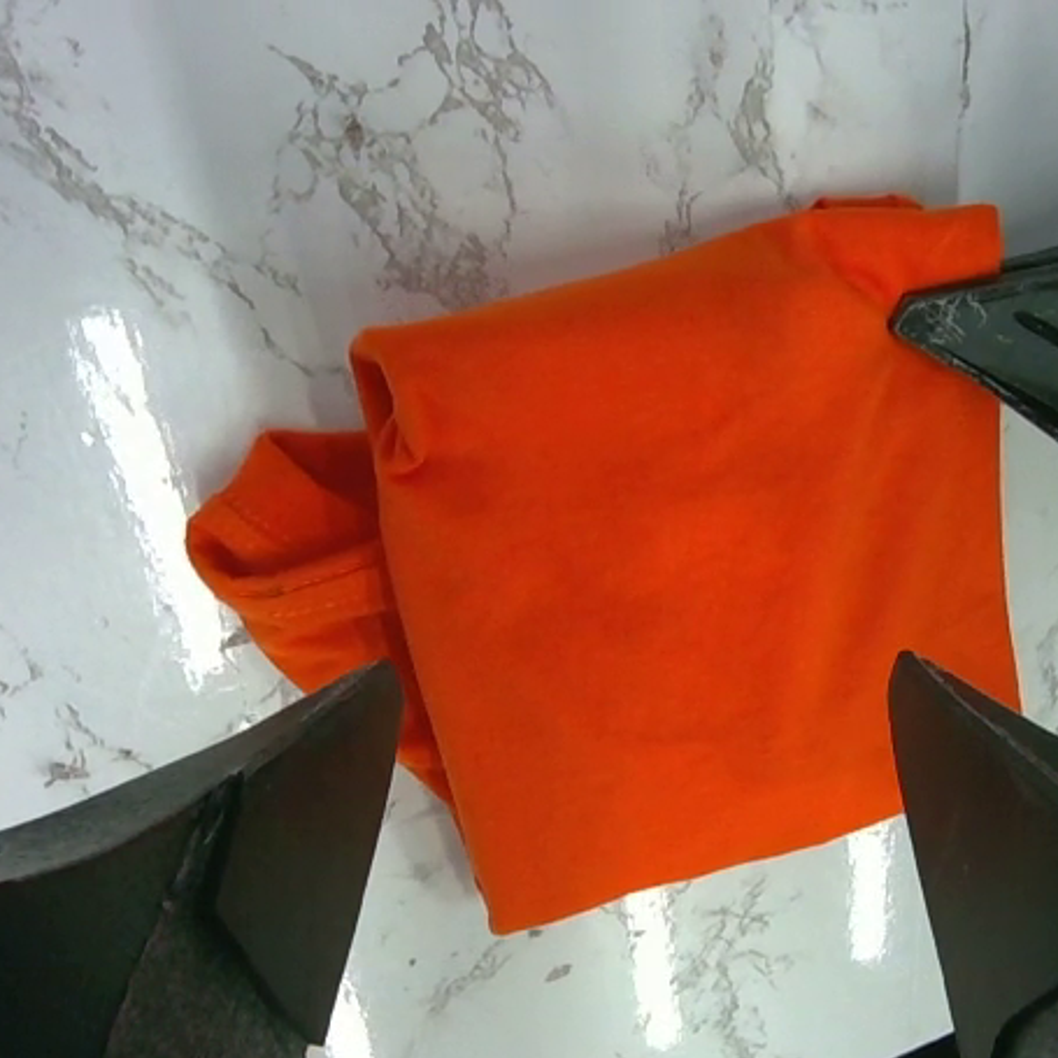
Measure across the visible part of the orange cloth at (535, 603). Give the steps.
Physical size ~ 23.3 cm
Opposite edges: (286, 672), (997, 476)
Size in pixels = sqrt((997 - 286)**2 + (672 - 476)**2) = 738 px
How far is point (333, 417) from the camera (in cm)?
24.7
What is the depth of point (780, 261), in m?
0.256
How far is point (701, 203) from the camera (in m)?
0.262
